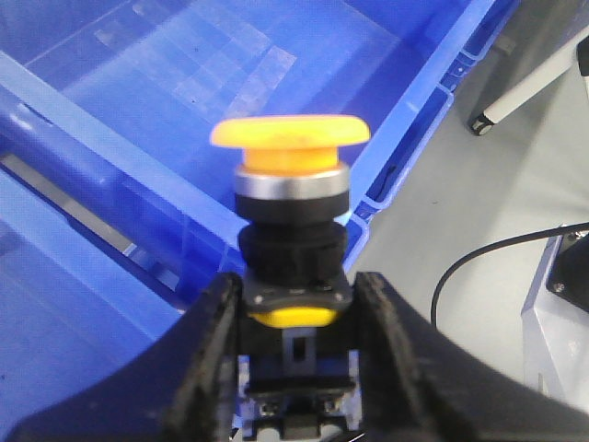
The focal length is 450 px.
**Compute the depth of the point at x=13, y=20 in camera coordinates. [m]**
That's 0.411 meters.

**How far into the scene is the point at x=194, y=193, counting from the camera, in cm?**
It's 23.4 centimeters away.

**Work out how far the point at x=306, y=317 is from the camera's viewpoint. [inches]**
4.4 inches.

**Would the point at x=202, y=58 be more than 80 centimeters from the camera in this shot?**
No.

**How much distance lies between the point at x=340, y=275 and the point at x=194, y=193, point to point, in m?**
I get 0.132 meters.

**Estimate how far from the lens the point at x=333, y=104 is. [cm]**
Somewhere near 51.5 centimeters.

